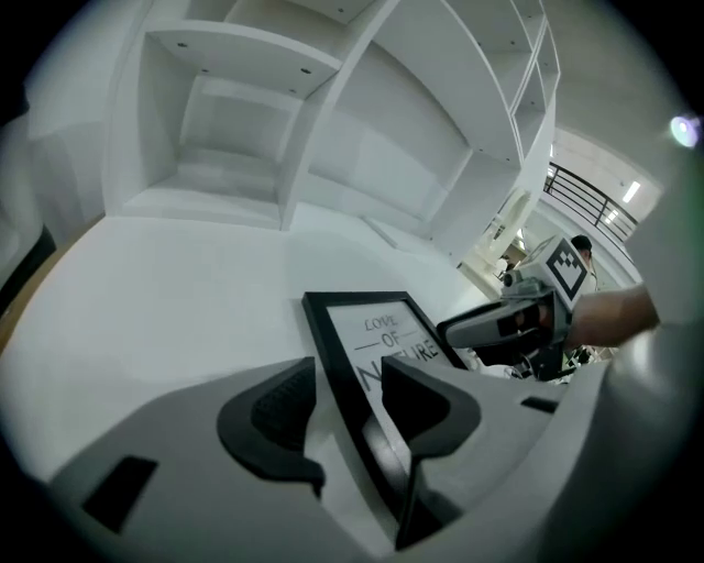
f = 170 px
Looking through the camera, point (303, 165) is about 198 millimeters away.
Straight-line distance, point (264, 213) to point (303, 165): 101 millimeters.
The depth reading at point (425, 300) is 280 millimeters.
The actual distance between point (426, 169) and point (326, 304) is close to 695 millimeters.
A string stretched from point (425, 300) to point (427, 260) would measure 276 millimeters.
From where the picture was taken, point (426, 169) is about 562 millimeters away.
